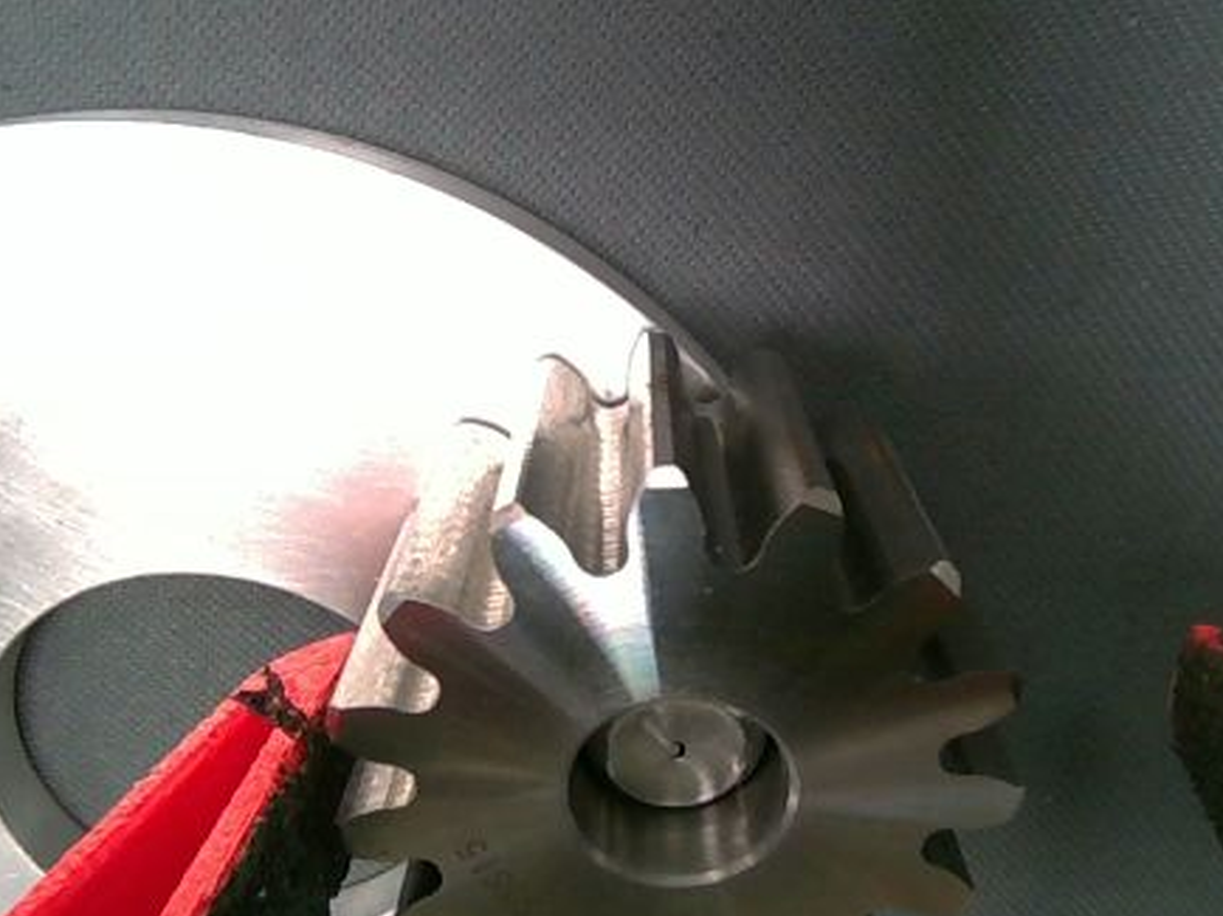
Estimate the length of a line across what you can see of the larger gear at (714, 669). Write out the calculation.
True span ≈ 4.7 cm
Endpoints: (367, 856), (940, 549)
Span in the image = sqrt((940 - 367)^2 + (856 - 549)^2) = 650 px
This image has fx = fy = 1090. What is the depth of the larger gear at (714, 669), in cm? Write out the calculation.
Depth = focal length * true span / span in the image = 1090 * 4.7 / 650 = 7.9 cm
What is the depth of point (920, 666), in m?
0.07
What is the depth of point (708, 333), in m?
0.11
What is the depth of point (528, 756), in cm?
7.5
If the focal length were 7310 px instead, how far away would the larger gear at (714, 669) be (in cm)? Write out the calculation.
Depth = focal length * true span / span in the image = 7310 * 4.7 / 650 = 52.9 cm
